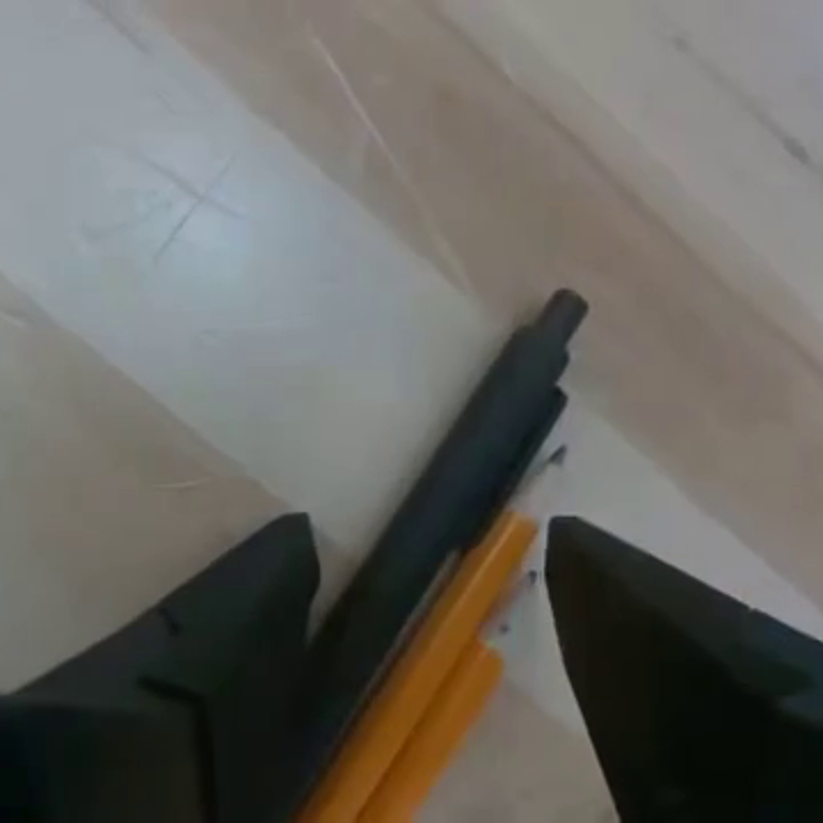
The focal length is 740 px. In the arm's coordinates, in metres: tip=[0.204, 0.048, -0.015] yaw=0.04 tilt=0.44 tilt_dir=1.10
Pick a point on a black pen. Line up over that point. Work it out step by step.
Black pen: at (476, 469)
Spot straight below the gripper: (426, 541)
Gap right in the picture ~ 0.008 m
Gap up in the picture ~ 0.011 m
Picture right, in the arm's axes = (cos(yaw), sin(yaw)) = (cos(0.04), sin(0.04)) = (0.999, 0.040)
Picture up, in the arm's axes = (-sin(yaw), cos(yaw)) = (-0.040, 0.999)
Move = gap right * picture right + gap up * picture up = 0.008 * (0.999, 0.040) + 0.011 * (-0.040, 0.999) = (0.008, 0.011) m
Goal = tip + move = (0.204, 0.048) + (0.008, 0.011) = (0.212, 0.059) m
Length of the move = sqrt(0.008**2 + 0.011**2) = 0.014 m
Lined up before the move (within 0.02 m)? 0.014 < 0.02, so yes
